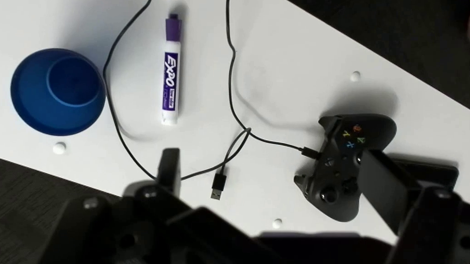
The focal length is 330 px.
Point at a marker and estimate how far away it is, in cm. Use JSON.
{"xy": [172, 69], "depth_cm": 37.4}
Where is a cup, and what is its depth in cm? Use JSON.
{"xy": [31, 92], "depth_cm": 30.5}
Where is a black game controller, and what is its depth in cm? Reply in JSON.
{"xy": [336, 172], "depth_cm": 42.3}
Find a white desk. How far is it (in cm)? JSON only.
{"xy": [289, 47], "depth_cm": 40.7}
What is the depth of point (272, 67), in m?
0.41
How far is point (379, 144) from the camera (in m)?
0.42
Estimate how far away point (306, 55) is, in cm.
41.3
